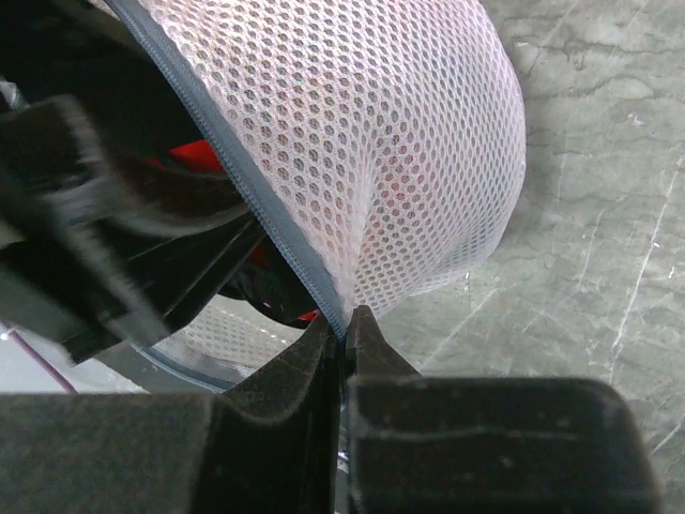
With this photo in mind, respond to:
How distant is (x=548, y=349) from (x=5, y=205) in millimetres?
223

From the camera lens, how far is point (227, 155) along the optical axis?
101mm

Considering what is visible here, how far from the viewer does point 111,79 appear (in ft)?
0.433

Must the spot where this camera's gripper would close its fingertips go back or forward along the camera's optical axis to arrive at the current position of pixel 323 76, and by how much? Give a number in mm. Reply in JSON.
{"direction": "back", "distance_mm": 30}

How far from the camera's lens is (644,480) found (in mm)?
29

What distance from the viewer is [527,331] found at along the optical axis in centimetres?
23.1

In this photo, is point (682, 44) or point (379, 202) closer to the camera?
point (379, 202)

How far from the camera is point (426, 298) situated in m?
0.255

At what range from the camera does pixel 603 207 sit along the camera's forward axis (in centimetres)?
19.8

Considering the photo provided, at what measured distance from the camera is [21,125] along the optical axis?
9.4 centimetres

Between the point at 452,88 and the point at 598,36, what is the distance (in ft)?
0.273

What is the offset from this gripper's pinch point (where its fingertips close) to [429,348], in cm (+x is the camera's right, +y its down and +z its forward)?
(4.8, 3.4, 11.4)

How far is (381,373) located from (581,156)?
0.161 m

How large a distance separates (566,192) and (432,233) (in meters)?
0.086

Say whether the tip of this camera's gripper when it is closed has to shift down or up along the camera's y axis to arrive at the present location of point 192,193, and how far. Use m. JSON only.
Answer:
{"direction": "up", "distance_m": 0.034}

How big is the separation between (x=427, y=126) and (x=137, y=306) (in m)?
0.101

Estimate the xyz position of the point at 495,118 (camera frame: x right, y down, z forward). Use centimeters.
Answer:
(5.6, -5.1, 16.8)

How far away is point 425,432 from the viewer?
3.1 cm

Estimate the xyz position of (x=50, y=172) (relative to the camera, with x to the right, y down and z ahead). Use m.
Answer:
(-0.060, -0.017, 0.098)

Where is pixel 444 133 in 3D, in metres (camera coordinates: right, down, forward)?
(0.033, -0.040, 0.149)

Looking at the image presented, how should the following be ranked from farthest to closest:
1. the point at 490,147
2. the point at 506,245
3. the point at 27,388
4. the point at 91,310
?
the point at 27,388
the point at 506,245
the point at 490,147
the point at 91,310

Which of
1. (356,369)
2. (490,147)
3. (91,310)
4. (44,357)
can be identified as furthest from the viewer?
(44,357)

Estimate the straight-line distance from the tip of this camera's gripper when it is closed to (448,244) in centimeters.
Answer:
4.9

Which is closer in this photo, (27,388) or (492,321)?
(492,321)

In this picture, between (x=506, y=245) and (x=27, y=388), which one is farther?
(x=27, y=388)

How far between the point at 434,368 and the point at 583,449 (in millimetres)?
243

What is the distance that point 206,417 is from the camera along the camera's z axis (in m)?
0.033
